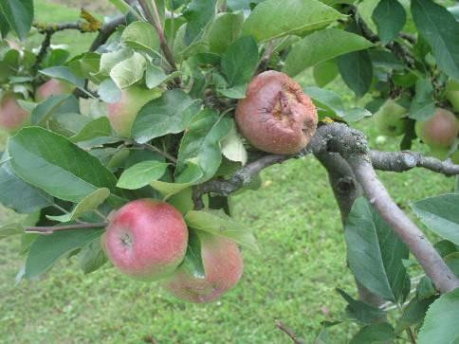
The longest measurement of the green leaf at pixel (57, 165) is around 0.101 m.
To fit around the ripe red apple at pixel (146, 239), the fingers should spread 0.071 m.
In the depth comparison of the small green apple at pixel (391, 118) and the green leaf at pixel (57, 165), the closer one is the green leaf.
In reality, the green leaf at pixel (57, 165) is 0.048 m wide.
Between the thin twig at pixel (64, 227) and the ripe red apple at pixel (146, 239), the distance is 0.087 m.
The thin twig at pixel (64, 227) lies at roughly 0.832 m from the camera.
